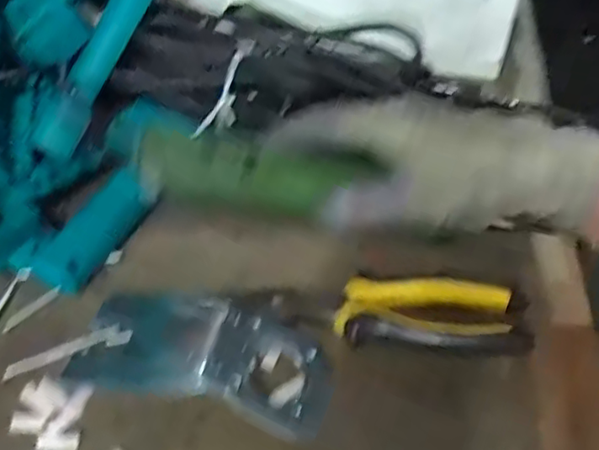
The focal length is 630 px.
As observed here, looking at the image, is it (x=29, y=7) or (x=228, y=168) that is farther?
(x=29, y=7)

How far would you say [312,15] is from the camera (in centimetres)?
55.9

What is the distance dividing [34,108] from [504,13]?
0.369m

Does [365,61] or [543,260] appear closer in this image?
[543,260]

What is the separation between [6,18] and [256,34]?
0.585 feet

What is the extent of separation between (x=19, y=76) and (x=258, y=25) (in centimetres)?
17.5

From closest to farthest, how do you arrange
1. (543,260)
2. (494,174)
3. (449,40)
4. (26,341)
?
(494,174), (26,341), (543,260), (449,40)

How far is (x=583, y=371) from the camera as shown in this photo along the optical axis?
0.344m

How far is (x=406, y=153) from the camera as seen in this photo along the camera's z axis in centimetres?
32.9

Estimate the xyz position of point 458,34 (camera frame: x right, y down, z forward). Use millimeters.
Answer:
(136, -163, 533)

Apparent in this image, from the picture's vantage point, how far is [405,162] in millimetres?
330

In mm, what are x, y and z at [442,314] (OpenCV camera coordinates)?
(84, 53, 372)

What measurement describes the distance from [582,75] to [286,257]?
2.784ft

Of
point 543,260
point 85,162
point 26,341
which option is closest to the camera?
point 26,341

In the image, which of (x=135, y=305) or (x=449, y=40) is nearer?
(x=135, y=305)

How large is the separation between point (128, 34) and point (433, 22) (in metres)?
0.254

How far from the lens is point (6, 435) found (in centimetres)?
31.2

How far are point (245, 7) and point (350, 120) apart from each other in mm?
191

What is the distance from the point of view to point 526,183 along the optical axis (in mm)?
317

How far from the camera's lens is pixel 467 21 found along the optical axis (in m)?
0.519

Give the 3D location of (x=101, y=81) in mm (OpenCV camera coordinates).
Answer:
(-143, -104, 448)

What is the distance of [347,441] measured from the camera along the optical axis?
12.25 inches

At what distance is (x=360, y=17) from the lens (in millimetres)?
547
